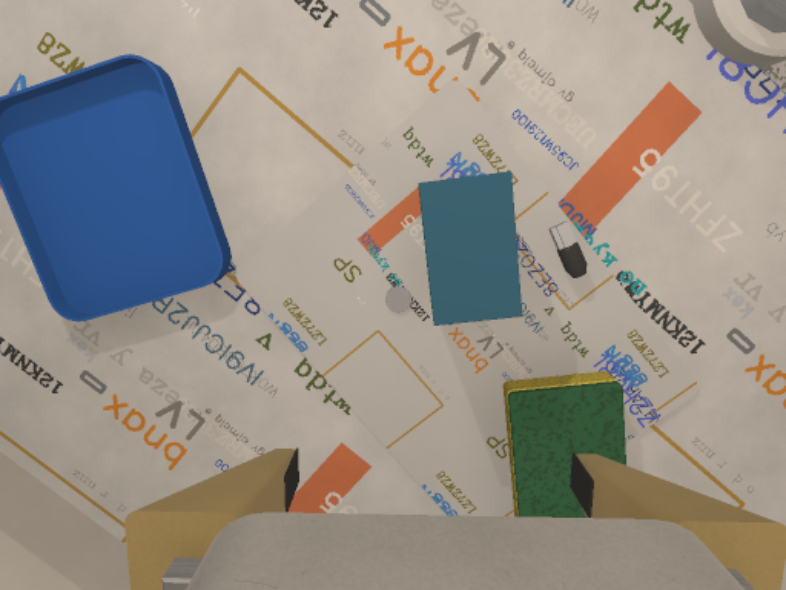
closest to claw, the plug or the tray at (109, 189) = plug
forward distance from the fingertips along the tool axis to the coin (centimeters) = 21
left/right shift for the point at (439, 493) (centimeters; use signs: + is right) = +2
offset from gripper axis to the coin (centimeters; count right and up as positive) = -1, +1
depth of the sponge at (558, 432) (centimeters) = 33
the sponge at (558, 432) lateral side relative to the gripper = right
